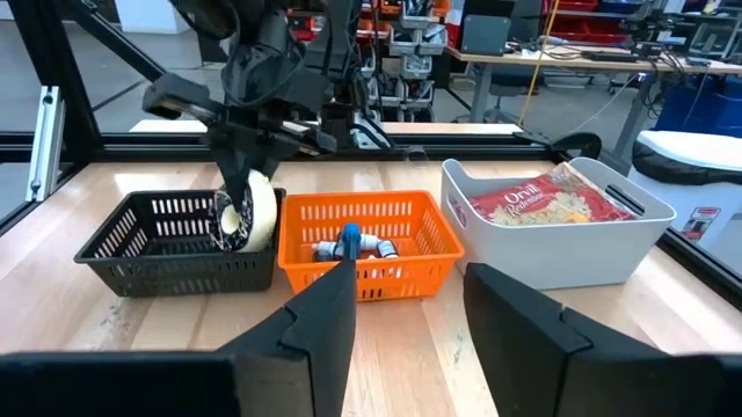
sideways move to the blue cap @ (351, 231)	3.1 cm left
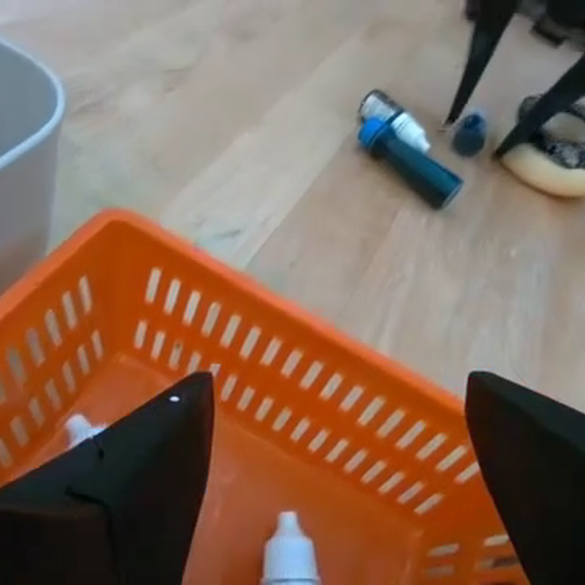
sideways move to the orange basket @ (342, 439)	0.7 cm right
